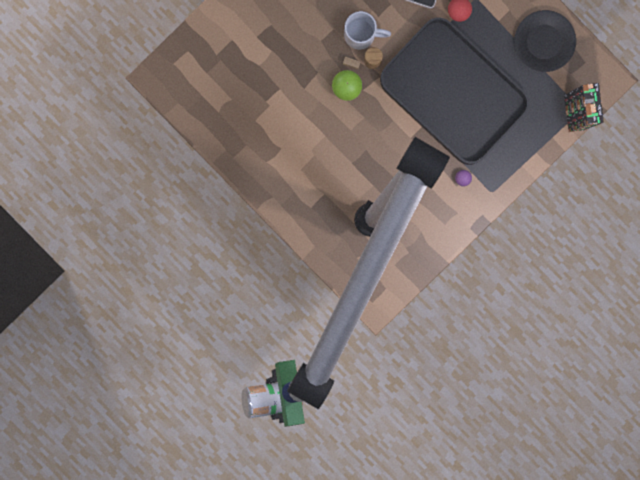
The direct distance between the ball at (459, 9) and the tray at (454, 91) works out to 19 cm.
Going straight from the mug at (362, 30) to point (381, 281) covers 60 cm.
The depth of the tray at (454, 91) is 243 cm.
